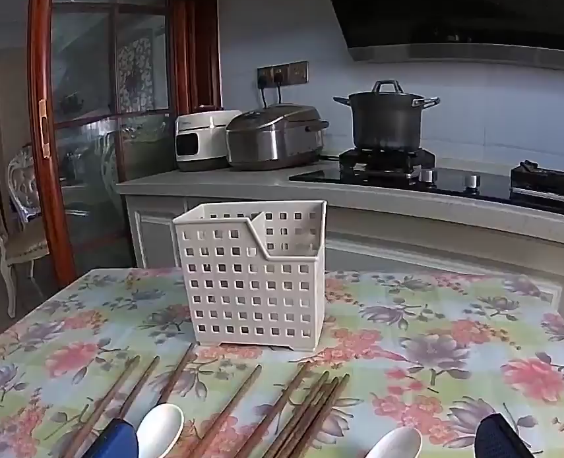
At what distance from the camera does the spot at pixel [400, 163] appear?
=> It's about 101.5 centimeters away.
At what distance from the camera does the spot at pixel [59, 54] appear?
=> It's about 132.4 centimeters away.
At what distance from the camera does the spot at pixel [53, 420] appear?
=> It's about 32.1 centimeters away.
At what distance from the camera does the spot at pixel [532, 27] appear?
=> It's about 88.3 centimeters away.
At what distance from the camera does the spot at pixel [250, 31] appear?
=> It's about 166.6 centimeters away.
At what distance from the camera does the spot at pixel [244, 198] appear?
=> It's about 106.3 centimeters away.
